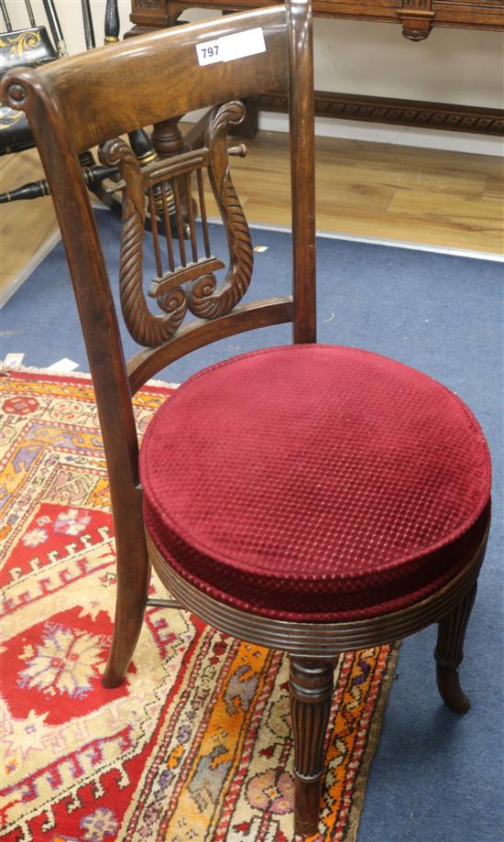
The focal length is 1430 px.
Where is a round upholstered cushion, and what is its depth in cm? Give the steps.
Position in the image: (316, 482)
Edges: (143, 476), (489, 490)
Size in the image = √((489 - 143)² + (490 - 476)²) = 346 px
True size ≈ 37.5 cm
Depth = focal length · true size / size in the image = 1430 · 37.5 / 346 = 155.0 cm
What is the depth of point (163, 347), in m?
1.696
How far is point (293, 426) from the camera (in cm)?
160.1
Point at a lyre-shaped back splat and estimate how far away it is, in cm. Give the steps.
Position in the image: (164, 204)
Edges: (168, 340), (215, 109)
Size in the image = √((215 - 168)² + (340 - 109)²) = 236 px
True size ≈ 27.4 cm
Depth = focal length · true size / size in the image = 1430 · 27.4 / 236 = 166.0 cm
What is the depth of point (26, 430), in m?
2.383
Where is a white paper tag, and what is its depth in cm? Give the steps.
Position in the image: (232, 47)
Edges: (197, 55), (263, 38)
Size in the image = √((263 - 197)² + (55 - 38)²) = 68 px
True size ≈ 7.6 cm
Depth = focal length · true size / size in the image = 1430 · 7.6 / 68 = 159.8 cm
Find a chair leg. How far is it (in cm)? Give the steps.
Position in the image: (127, 612)
Edges: (115, 685), (142, 535)
Size in the image = √((142 - 115)² + (685 - 535)²) = 152 px
True size ≈ 19.4 cm
Depth = focal length · true size / size in the image = 1430 · 19.4 / 152 = 182.5 cm
